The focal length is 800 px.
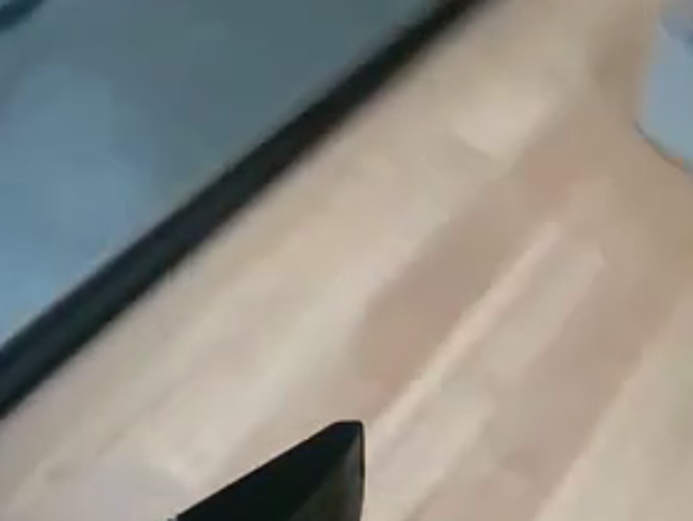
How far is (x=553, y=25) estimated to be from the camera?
610 millimetres

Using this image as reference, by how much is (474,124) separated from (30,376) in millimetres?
310

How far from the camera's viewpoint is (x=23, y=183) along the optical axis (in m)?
1.626

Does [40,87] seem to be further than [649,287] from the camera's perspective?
Yes

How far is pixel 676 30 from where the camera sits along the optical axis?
1.722ft

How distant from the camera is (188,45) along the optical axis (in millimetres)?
1876

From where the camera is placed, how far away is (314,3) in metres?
1.984

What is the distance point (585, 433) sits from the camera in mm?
409

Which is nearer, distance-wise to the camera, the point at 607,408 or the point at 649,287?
the point at 607,408

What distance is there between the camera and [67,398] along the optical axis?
1.373 ft

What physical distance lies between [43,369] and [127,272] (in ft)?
0.211

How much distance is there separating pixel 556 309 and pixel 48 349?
272 millimetres

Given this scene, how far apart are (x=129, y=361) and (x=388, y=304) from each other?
14.0 centimetres

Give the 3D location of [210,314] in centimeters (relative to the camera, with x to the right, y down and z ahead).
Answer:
(-7.1, 3.0, 44.9)

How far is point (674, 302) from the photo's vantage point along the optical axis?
45.9 cm

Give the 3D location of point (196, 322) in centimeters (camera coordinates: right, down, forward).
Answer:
(-7.9, 3.4, 44.7)

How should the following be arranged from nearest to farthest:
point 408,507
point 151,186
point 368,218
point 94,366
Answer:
point 408,507
point 94,366
point 368,218
point 151,186

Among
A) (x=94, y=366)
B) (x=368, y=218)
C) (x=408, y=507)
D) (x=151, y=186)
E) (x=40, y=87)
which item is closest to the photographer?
(x=408, y=507)

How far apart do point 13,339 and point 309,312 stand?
0.147m

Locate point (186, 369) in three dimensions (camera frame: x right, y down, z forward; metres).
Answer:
(-0.081, 0.057, 0.429)

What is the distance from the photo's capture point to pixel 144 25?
1.908m

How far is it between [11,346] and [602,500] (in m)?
0.306

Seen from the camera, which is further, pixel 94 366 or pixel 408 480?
pixel 94 366
